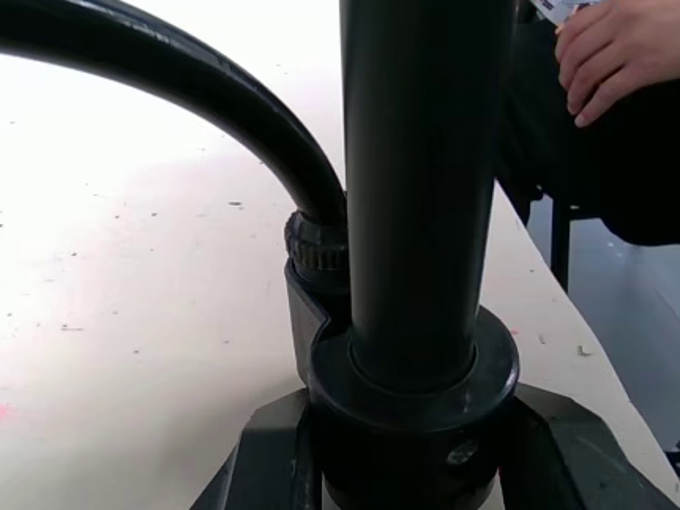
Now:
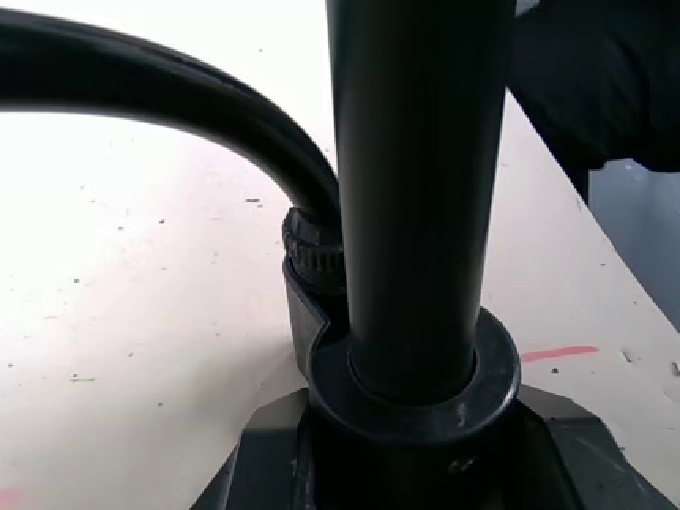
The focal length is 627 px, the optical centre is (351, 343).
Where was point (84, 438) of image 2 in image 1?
[68, 372]
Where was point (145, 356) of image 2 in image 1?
[129, 314]
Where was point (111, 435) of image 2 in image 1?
[92, 371]
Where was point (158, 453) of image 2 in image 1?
[131, 388]
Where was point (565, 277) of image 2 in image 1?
[498, 280]
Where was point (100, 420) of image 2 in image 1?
[83, 360]
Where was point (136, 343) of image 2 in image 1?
[121, 304]
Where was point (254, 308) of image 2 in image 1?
[227, 285]
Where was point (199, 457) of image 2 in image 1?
[166, 392]
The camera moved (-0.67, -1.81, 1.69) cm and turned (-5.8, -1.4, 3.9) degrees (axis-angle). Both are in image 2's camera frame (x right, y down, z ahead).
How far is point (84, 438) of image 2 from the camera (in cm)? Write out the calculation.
In image 1: (68, 372)
Lens distortion: small
With the camera's turn undone = (68, 372) rotated by (5.8, 1.4, -3.9) degrees = (87, 327)
Parallax in y = 327 - 438 = -111 px
Pixels from centre = 327 - 343 = -16 px
Depth = (focal length * move down - pixels from centre * move ahead) / parallax = (627 * (-1.81) - (-16) * 1.69) / (-111) = (-1134.87 - (-27.04)) / (-111) = -1107.83 / (-111) = 10.0 cm
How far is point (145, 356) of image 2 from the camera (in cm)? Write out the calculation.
In image 1: (129, 314)
Lens distortion: small
With the camera's turn undone = (129, 314) rotated by (5.8, 1.4, -3.9) degrees = (141, 265)
Parallax in y = 265 - 356 = -91 px
Pixels from centre = 265 - 343 = -78 px
Depth = (focal length * move down - pixels from centre * move ahead) / parallax = (627 * (-1.81) - (-78) * 1.69) / (-91) = (-1134.87 - (-131.82)) / (-91) = -1003.05 / (-91) = 11.0 cm
